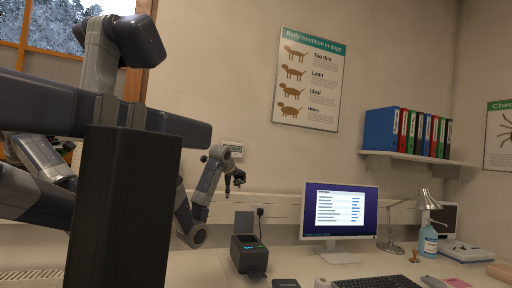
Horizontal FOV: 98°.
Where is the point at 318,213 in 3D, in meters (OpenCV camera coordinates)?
(0.347, 0.386, 1.252)

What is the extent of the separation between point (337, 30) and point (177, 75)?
1163 millimetres

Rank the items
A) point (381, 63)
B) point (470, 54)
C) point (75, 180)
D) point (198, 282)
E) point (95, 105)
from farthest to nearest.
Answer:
point (470, 54) > point (381, 63) > point (198, 282) > point (75, 180) > point (95, 105)

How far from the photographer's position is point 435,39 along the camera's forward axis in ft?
6.41

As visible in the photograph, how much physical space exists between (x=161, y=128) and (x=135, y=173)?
0.17 meters

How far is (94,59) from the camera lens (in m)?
0.44

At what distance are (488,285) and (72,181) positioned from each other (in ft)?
6.16

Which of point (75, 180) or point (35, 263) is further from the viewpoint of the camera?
point (35, 263)

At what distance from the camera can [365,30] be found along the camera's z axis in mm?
1697

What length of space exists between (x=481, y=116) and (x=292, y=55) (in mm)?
1633

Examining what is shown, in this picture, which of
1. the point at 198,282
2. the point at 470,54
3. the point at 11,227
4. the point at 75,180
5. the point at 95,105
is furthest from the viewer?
the point at 470,54

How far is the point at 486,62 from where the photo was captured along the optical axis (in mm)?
1811

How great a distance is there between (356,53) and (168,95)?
135.9 cm

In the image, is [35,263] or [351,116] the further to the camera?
[351,116]

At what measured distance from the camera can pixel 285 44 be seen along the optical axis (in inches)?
57.54

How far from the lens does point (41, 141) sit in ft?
1.84

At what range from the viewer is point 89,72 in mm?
441

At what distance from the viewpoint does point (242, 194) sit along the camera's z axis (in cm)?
129.9

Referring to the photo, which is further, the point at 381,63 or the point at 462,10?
the point at 462,10

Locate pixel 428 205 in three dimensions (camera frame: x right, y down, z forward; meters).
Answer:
(0.985, 0.351, 1.288)

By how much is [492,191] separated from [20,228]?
9.573ft

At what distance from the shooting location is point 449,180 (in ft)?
6.41

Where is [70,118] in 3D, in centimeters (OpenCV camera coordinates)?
(-27.9, -3.8, 33.9)
